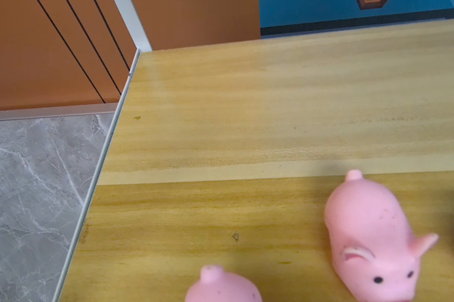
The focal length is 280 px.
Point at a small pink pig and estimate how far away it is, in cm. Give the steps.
Position in the image: (378, 251)
Edge pixels: (341, 277), (402, 211)
Size in the image = √((402 - 341)² + (277 - 211)²) = 90 px
Real size ≈ 3.3 cm
Distance = focal length · real size / size in the image = 280 · 3.3 / 90 = 10.3 cm
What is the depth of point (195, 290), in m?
0.09
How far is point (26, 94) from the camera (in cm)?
47.4
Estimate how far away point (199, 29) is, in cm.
36.7
